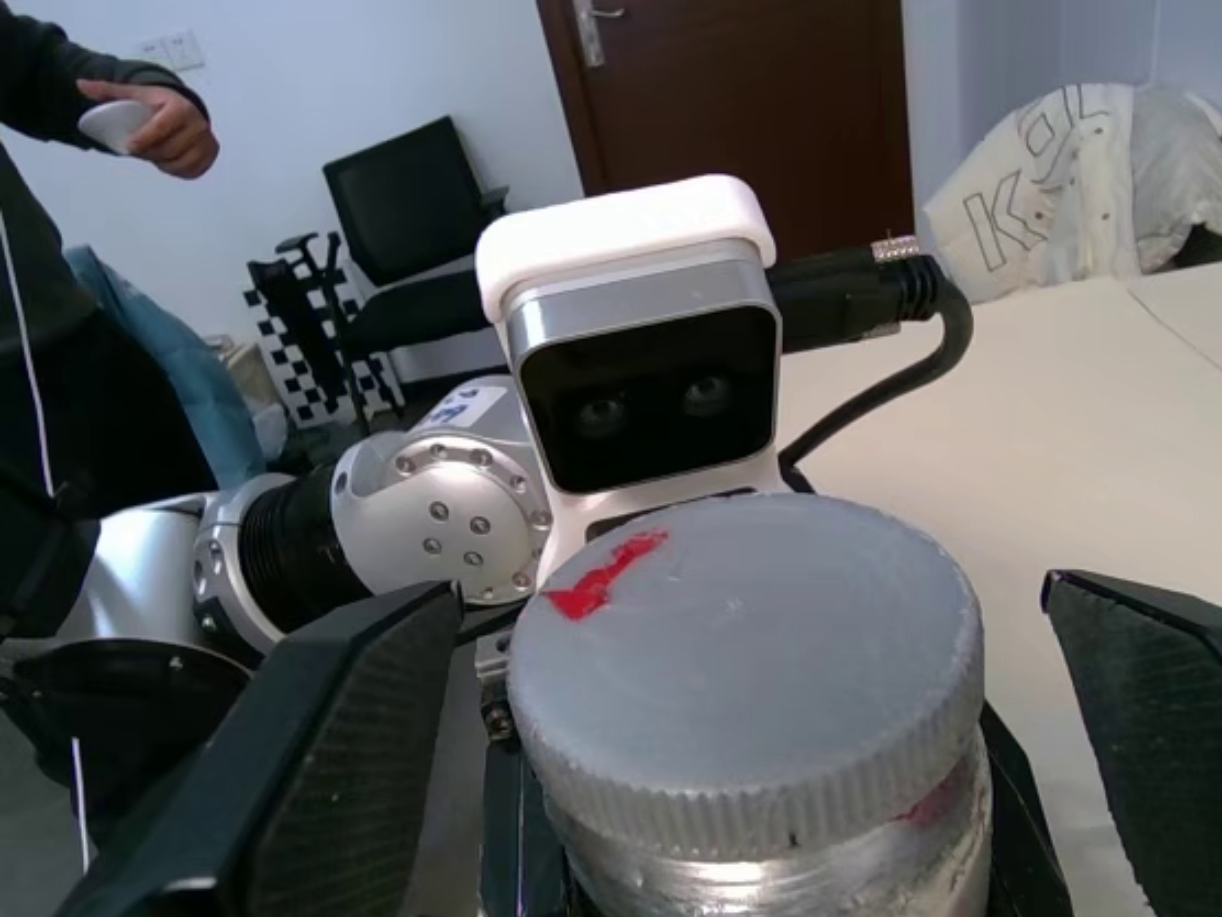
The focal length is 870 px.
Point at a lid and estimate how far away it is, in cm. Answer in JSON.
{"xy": [743, 680], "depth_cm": 7.2}
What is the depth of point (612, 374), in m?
0.131
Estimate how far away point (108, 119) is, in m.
0.883
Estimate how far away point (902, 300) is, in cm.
15.2
